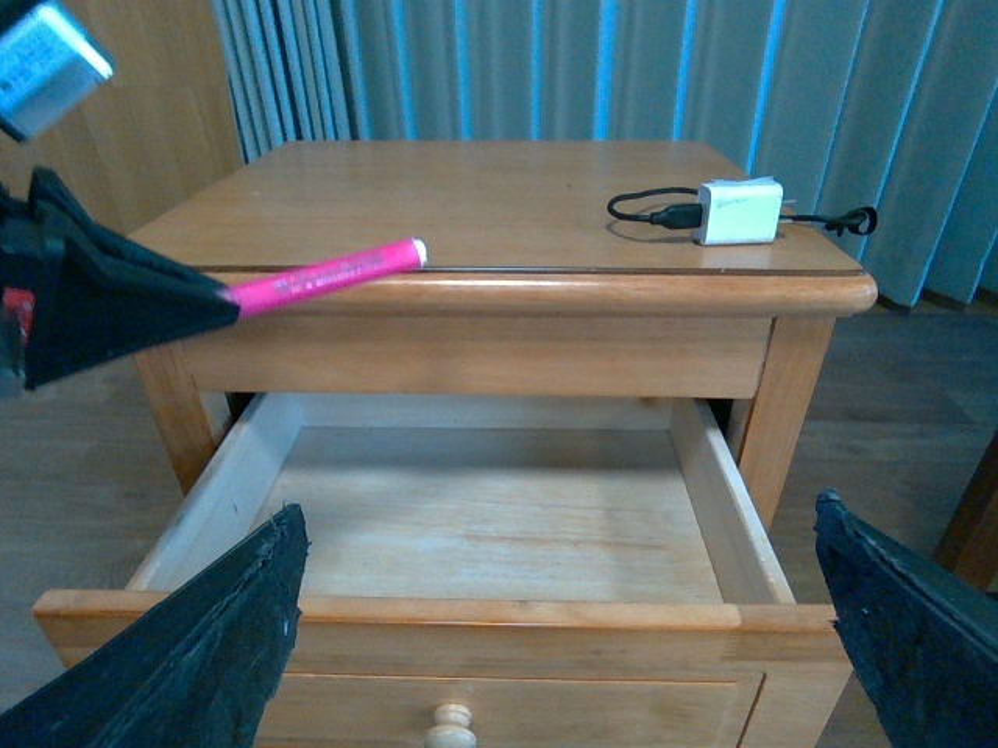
Q: how far are the fingertips from the marker near x=336, y=275? Give it in cm. Round it. Tell me briefly.

20cm from the fingertips.

Tell me which way, left or right, the TCP should go for the pulled-out top drawer near x=467, y=617. Answer in a sentence.

It's left for the pulled-out top drawer near x=467, y=617.

What is the forward (approach-axis) distance from the jaw tips to the pulled-out top drawer near x=467, y=617? Give it in cm. Round it. Tell me briefly.

11cm forward.

For pointing straight at the pulled-out top drawer near x=467, y=617, is the needed shift up or down in the camera frame? Tell me briefly.

Direction: down.

how much do we shift the wrist sideways to center the fingers on the white charger near x=738, y=209
Give it in cm. Round it. Tell me briefly.

Around 14cm to the right.

How much more forward travel do the fingers need to be level with the white charger near x=738, y=209? Give it in cm. Round it. Tell me briefly.

32cm from the fingertips.

